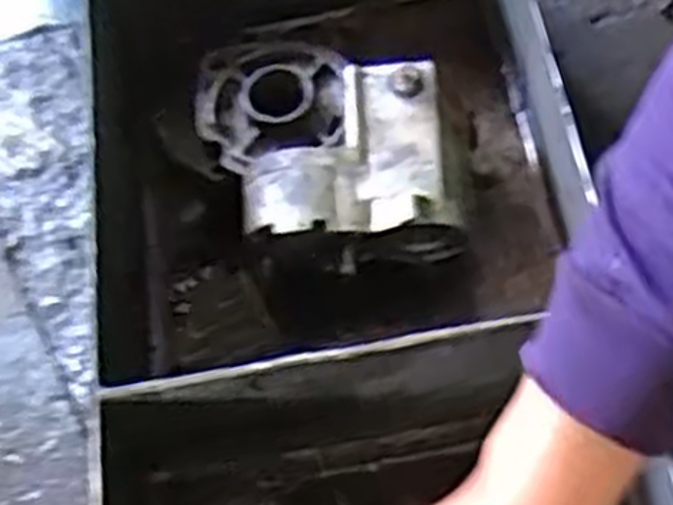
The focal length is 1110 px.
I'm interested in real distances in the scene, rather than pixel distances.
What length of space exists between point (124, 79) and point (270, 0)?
118 millimetres

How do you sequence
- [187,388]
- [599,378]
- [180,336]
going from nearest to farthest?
[599,378] < [187,388] < [180,336]

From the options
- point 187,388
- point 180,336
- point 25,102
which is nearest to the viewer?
point 187,388

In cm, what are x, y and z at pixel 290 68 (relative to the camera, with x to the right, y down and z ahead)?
(-3.0, -12.1, 72.3)

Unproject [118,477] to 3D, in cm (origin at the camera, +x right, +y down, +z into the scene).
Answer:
(-12.3, 12.6, 63.4)

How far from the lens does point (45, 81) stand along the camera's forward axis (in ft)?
2.683

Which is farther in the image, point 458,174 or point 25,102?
point 25,102

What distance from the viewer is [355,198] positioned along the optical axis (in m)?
0.646

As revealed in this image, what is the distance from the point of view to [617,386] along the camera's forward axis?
1.291 ft

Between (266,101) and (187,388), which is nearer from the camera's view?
(187,388)

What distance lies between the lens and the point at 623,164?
15.70 inches

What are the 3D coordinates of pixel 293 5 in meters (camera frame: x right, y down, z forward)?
(-0.031, -0.176, 0.781)

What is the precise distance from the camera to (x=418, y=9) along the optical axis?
785 millimetres

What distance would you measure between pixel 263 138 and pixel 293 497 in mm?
221

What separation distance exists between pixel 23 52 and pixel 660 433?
1.965 feet

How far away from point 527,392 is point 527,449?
0.070 ft

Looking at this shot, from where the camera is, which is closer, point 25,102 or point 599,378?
point 599,378

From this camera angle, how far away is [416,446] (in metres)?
0.630

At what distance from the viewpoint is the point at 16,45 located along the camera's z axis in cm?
83.7

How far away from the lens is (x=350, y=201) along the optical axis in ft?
2.116

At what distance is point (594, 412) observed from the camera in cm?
40.0

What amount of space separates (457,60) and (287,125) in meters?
0.133

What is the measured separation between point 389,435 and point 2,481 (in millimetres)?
231
